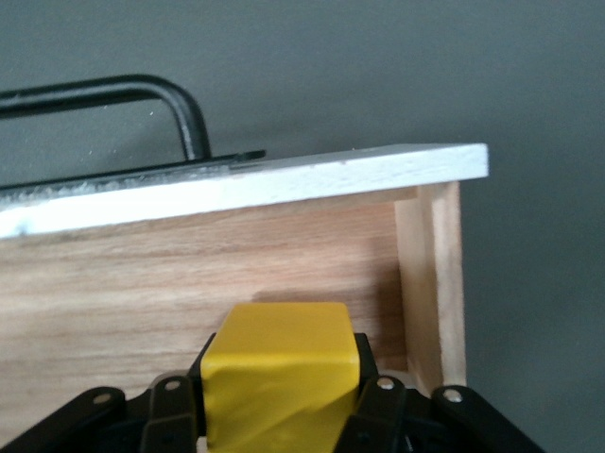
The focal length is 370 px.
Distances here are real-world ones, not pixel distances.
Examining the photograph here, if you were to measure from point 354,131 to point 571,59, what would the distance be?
6.62 inches

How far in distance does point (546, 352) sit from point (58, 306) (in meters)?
0.376

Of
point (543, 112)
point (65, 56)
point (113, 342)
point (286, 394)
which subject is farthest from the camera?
point (543, 112)

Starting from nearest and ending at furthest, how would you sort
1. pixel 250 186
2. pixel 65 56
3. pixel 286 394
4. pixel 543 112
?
pixel 250 186 → pixel 286 394 → pixel 65 56 → pixel 543 112

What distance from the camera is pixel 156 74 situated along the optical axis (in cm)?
25.7

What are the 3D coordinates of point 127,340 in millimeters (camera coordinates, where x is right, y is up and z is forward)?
(-85, -54, 175)

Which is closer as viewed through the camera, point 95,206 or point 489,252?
point 95,206

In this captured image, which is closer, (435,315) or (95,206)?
(95,206)

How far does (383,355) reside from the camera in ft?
0.602

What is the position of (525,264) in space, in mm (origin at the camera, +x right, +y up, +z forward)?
(186, -31, 306)

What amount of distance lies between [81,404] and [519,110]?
31.7 centimetres

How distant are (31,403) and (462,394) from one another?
0.200 metres

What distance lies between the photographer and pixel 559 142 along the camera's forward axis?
11.14 inches

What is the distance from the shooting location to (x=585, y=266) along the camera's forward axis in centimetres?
30.9

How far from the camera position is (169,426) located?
0.294 feet

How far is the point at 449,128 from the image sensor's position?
0.277 meters

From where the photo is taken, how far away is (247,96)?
0.263m

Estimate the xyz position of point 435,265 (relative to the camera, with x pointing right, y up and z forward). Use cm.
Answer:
(4.4, -1.3, 12.3)

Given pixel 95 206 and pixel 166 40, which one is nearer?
pixel 95 206

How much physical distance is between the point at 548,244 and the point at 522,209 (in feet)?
0.133

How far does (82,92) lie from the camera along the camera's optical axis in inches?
4.78

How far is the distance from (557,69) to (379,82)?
0.134 metres

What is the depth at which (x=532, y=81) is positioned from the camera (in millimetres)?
271
